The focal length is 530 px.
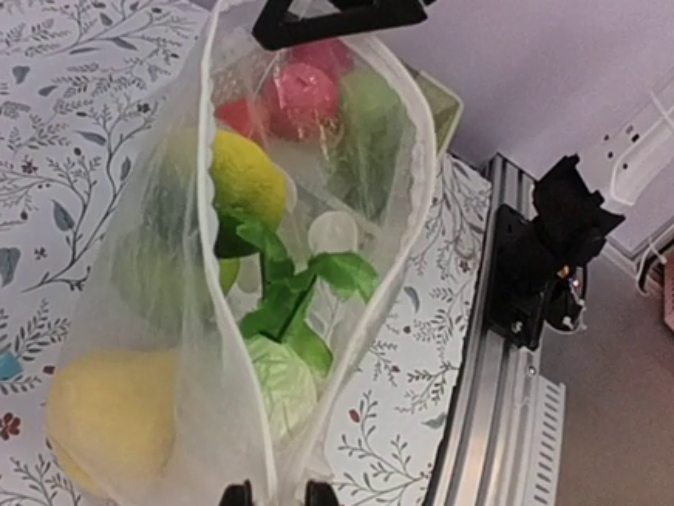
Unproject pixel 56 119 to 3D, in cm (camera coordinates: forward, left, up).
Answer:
(42.0, 25.3, 12.1)

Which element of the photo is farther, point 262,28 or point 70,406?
point 262,28

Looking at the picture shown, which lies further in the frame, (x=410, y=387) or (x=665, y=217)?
(x=665, y=217)

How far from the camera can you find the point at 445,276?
0.53m

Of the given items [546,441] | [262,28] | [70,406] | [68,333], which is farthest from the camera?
[546,441]

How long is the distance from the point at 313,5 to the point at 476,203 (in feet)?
1.40

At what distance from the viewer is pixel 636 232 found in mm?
724

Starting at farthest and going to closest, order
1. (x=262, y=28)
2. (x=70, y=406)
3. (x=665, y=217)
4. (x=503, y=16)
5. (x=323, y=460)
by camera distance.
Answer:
(x=665, y=217), (x=503, y=16), (x=323, y=460), (x=262, y=28), (x=70, y=406)

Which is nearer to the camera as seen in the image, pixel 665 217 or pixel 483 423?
pixel 483 423

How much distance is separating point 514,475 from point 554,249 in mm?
226

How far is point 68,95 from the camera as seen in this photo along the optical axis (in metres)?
0.44

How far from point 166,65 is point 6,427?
41.2cm

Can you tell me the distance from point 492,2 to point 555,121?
0.611 feet

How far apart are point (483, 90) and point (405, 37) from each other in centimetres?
12.6

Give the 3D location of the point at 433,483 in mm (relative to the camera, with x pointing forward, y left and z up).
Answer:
(382, -78, -179)

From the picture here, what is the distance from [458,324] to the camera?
0.49 metres

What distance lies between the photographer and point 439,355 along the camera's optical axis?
45.9cm

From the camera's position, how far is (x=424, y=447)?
0.40 metres

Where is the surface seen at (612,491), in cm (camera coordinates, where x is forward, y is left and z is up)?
(45.5, -28.7, -24.1)

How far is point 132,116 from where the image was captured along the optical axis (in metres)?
0.46

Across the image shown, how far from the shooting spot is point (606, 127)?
654 millimetres

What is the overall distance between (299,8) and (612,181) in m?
0.33

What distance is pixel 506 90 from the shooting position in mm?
667
